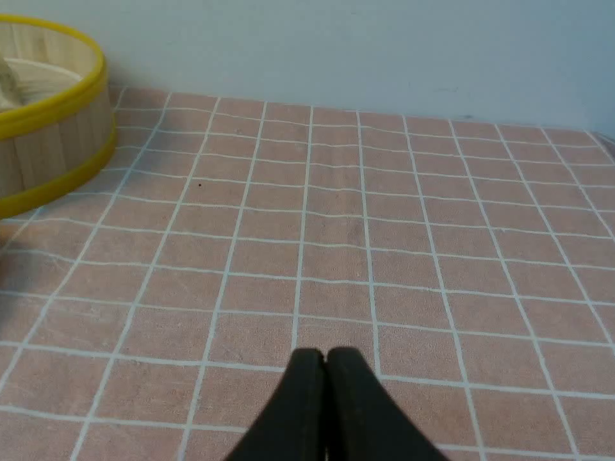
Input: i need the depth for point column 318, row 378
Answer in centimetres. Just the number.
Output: 9.9
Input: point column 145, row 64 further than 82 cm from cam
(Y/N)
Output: N.
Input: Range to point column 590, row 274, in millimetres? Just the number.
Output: 399
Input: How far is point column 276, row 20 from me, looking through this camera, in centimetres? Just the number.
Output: 56.0
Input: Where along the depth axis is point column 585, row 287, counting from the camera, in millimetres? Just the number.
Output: 388
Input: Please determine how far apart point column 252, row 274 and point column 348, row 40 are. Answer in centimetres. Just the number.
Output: 29.5
